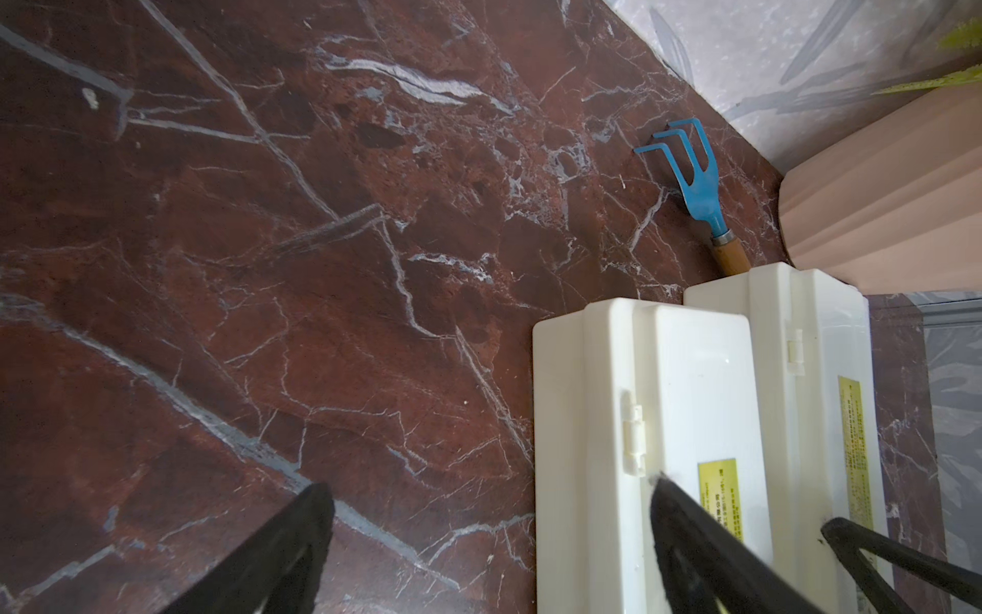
**Question:** Quick check: fingertips to the blue hand fork, along the approach axis, how far?
1: 25.9 cm
2: 16.1 cm
**Answer:** 1

**Question:** Horizontal and vertical move so the jaws point at the blue hand fork?
1: left: 19.3 cm; down: 3.2 cm
2: right: 19.3 cm; down: 3.2 cm
3: right: 19.3 cm; up: 3.2 cm
4: left: 19.3 cm; up: 3.2 cm
**Answer:** 3

